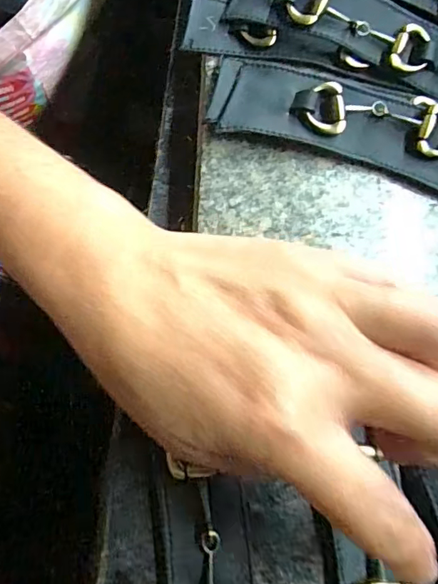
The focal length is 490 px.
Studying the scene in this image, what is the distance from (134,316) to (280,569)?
12.1cm

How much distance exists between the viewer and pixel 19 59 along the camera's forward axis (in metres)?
0.330

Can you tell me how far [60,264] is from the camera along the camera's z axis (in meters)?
0.171

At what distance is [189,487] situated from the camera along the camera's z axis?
0.724 feet

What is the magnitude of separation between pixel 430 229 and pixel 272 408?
0.455 feet

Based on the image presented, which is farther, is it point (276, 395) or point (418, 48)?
point (418, 48)

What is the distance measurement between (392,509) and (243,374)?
54 millimetres

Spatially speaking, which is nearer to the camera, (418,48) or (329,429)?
(329,429)

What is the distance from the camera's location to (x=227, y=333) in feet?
0.542

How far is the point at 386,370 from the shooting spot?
0.554 feet

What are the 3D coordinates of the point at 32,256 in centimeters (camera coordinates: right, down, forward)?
(-6.9, -1.3, 17.3)

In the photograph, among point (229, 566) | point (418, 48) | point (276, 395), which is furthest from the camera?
point (418, 48)

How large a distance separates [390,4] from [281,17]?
0.185 ft

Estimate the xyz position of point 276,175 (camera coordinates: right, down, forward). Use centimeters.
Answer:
(2.6, -5.8, 24.0)

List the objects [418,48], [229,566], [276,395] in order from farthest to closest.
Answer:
[418,48], [229,566], [276,395]

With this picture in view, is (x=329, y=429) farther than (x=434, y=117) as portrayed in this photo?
No

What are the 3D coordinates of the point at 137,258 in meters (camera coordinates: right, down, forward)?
(-0.030, -0.013, 0.175)

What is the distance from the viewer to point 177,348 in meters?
0.164

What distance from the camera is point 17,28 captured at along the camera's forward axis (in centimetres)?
30.6

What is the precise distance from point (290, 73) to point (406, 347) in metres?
0.138

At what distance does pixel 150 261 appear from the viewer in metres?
0.175

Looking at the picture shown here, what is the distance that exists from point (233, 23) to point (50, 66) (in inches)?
7.82

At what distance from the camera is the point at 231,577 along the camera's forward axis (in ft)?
0.723
